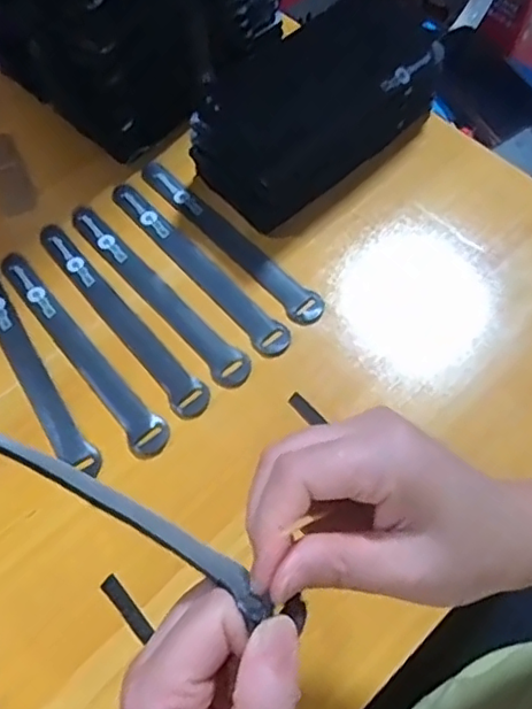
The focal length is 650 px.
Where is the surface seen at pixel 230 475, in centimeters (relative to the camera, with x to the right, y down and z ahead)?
(-2.3, 7.8, 42.8)

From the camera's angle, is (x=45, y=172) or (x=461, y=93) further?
(x=461, y=93)

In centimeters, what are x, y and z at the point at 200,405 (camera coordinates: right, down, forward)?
(-4.5, 3.5, 45.5)

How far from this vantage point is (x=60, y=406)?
0.462 metres

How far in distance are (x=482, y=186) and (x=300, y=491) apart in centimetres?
42.4

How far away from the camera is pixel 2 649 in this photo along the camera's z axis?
39.0 cm

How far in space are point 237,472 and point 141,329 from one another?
5.26 inches

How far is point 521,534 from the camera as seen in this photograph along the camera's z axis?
248 mm

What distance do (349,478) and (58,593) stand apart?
9.98 inches

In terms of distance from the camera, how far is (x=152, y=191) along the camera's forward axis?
21.68 inches

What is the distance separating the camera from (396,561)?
0.765 feet

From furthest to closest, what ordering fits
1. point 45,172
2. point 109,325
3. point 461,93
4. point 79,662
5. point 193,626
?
point 461,93
point 45,172
point 109,325
point 79,662
point 193,626

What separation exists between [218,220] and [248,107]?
0.569 ft

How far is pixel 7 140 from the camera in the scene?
23.13 inches

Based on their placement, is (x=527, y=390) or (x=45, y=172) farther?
(x=45, y=172)

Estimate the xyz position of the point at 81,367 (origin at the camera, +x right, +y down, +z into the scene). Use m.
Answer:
(-0.134, 0.009, 0.474)

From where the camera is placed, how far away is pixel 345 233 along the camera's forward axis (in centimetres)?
52.8

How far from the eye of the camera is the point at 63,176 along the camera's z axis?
56.6 centimetres

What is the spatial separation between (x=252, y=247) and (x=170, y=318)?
8.9 centimetres

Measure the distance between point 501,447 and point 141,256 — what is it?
30.7 centimetres

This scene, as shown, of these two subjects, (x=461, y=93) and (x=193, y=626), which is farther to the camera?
(x=461, y=93)

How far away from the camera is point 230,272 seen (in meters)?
0.506

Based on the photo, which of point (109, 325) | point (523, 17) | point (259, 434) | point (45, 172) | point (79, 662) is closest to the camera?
point (79, 662)
